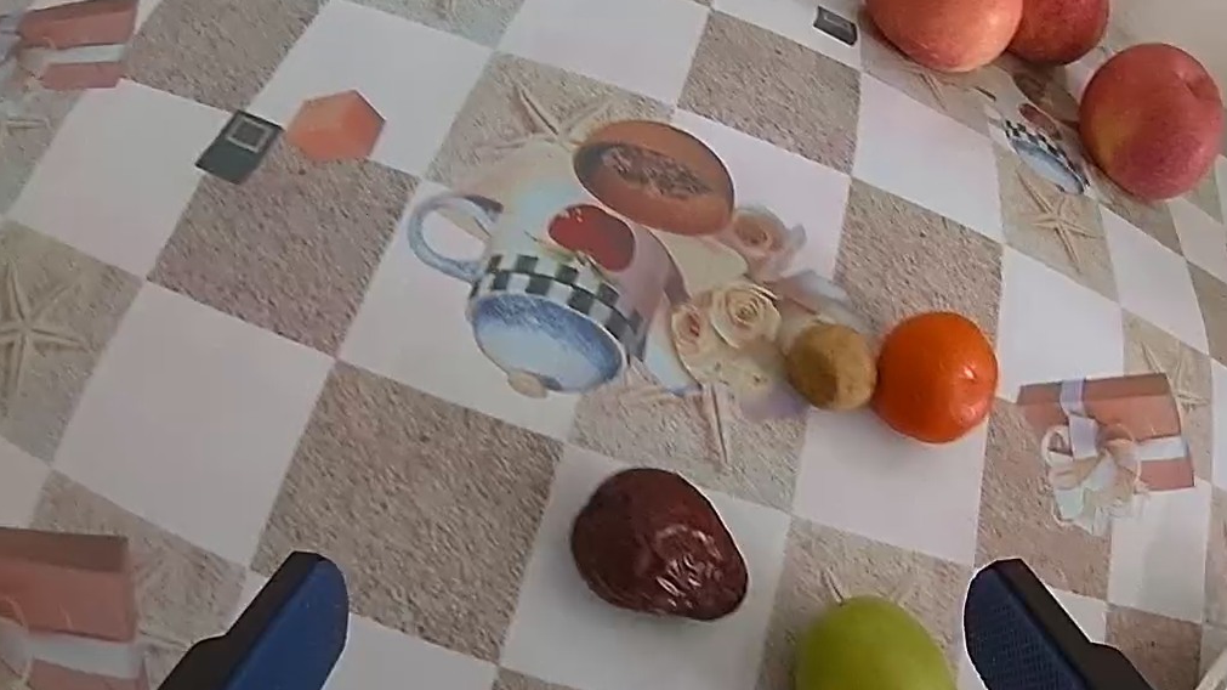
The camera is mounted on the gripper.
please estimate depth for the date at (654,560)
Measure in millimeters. It's 157 mm away.
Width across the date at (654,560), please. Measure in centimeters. Maybe 4.1 cm.
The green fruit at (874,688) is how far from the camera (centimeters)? 15.3 cm or so.
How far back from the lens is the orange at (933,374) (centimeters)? Estimated at 19.7 cm.
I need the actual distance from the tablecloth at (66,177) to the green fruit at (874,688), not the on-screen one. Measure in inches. Approximately 10.7 in.
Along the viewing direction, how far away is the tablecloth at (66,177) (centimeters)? I'd say 17.8 cm.
